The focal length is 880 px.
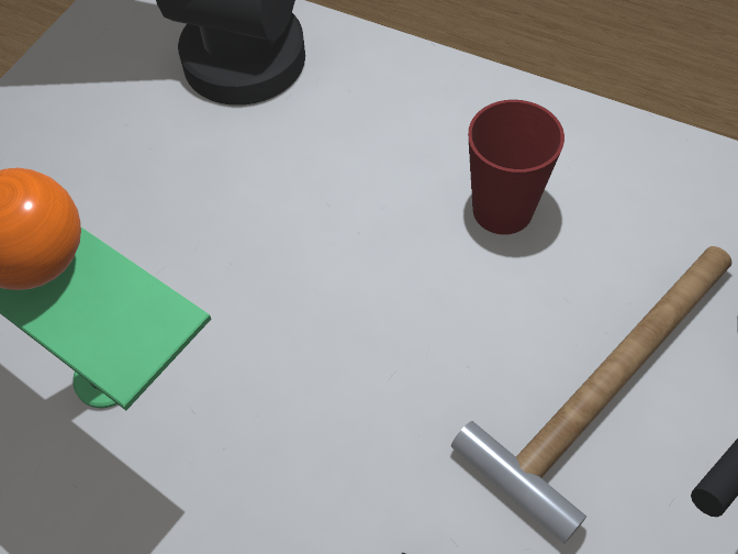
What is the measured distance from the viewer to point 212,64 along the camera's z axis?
90.1cm

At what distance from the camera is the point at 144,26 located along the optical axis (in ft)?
3.227

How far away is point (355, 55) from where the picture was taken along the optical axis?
95.1 centimetres

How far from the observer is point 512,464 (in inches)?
26.73

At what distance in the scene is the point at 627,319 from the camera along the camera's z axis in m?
0.773

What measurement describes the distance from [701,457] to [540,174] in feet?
0.846

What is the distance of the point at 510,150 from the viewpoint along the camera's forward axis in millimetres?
810

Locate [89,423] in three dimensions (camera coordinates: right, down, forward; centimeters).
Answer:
(-23.4, 12.3, 73.2)

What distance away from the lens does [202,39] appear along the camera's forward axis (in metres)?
0.902

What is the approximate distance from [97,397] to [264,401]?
141 mm

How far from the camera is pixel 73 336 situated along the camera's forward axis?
0.563 metres

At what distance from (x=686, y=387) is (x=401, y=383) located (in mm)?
234

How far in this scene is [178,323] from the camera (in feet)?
1.860

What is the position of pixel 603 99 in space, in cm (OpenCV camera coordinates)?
(23.7, -18.0, 90.8)

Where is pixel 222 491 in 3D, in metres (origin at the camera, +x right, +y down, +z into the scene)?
(-0.117, 0.171, 0.699)

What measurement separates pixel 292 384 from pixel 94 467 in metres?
0.175
